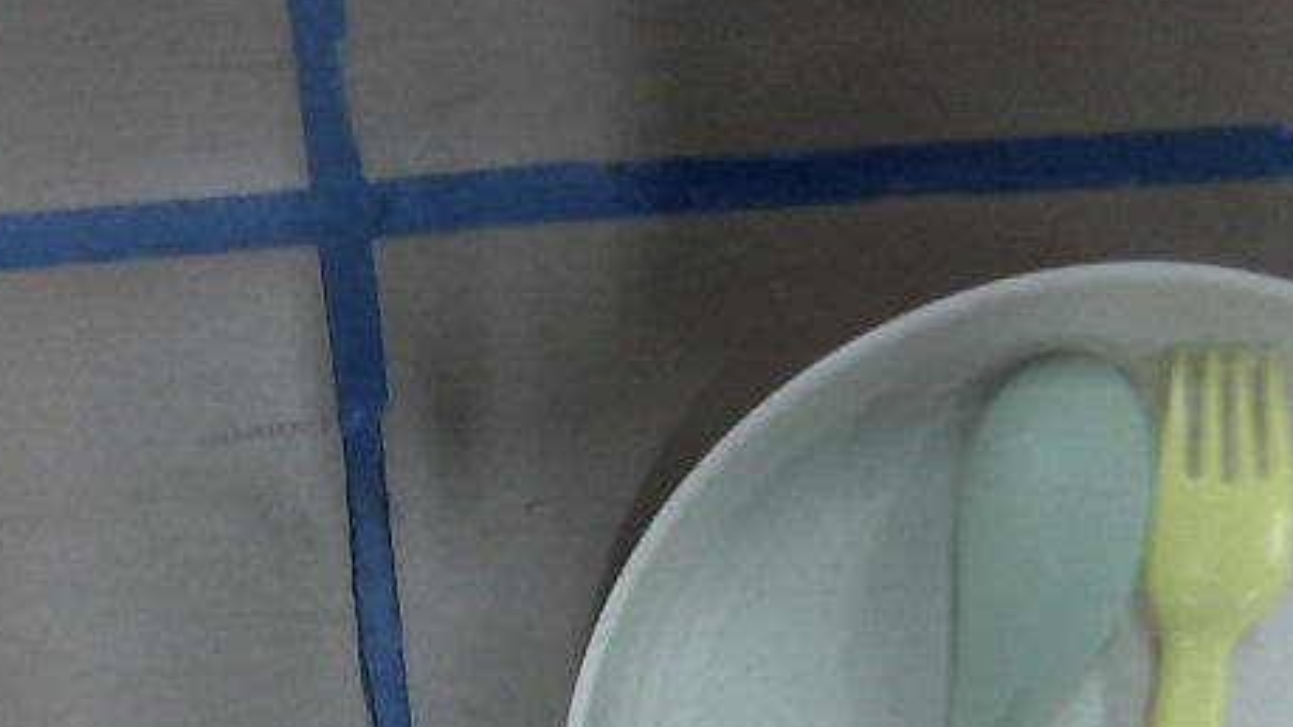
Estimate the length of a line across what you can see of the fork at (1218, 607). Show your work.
Physical size ≈ 2.1 cm
Endpoints: (1147, 599), (1262, 613)
Size in pixels = √((1262 - 1147)² + (613 - 599)²) = 116 px
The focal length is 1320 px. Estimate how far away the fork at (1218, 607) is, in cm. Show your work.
Depth = focal length · physical size / size in pixels = 1320 · 2.1 / 116 = 23.9 cm
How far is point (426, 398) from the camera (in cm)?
24.8
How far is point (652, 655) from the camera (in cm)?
26.1
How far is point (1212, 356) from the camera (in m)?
0.24
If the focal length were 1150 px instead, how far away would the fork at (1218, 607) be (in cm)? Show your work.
Depth = focal length · physical size / size in pixels = 1150 · 2.1 / 116 = 20.8 cm
